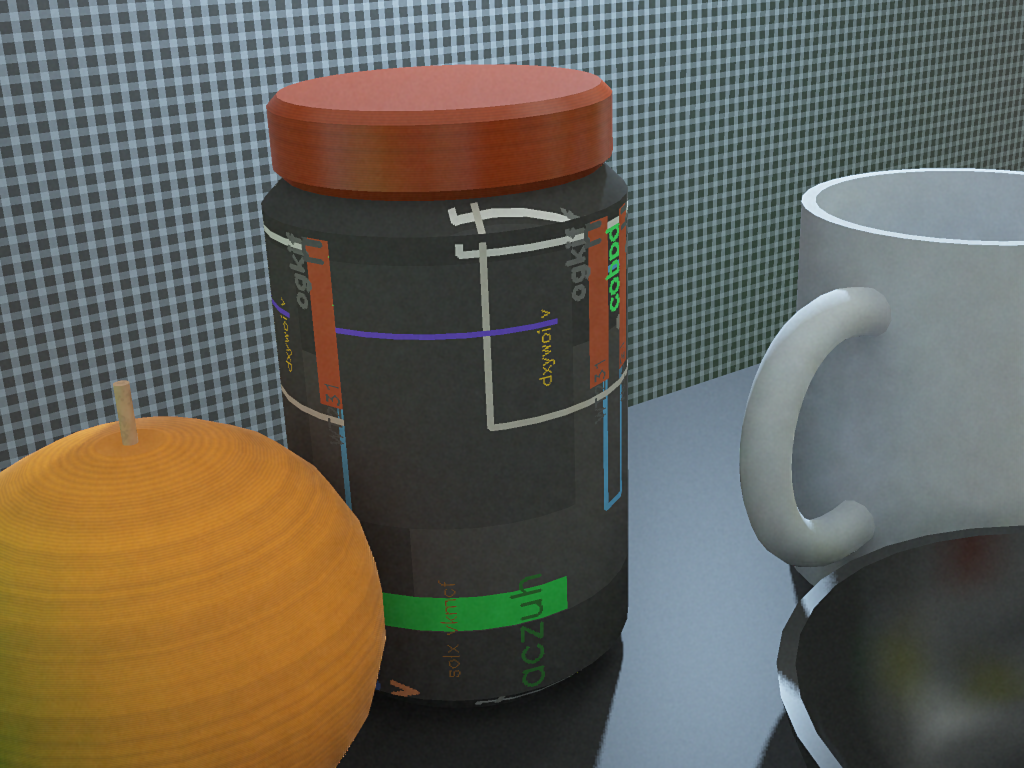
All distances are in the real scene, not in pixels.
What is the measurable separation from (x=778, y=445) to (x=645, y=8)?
0.556m

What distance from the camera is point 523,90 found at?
0.731ft

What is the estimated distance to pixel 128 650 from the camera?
177 mm

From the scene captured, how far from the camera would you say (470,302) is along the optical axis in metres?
0.212

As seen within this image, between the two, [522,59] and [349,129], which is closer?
[349,129]

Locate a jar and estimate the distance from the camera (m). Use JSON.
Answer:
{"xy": [462, 358], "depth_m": 0.216}

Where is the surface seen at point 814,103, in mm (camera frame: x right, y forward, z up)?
(205, 851, 190)

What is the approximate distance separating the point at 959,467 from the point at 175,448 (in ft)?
0.507

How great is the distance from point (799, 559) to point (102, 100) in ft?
1.408

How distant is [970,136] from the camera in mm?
967

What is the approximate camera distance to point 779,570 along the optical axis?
29.5 centimetres

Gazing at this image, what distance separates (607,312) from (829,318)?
1.73 inches

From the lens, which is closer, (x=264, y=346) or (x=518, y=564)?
(x=518, y=564)

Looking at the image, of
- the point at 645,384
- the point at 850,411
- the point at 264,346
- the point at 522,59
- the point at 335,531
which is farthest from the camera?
the point at 645,384

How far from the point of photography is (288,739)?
0.189m

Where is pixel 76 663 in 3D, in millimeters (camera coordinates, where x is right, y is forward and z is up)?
(-61, 176, -39)

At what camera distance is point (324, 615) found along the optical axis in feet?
0.633

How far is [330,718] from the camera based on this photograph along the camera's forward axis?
7.69 inches
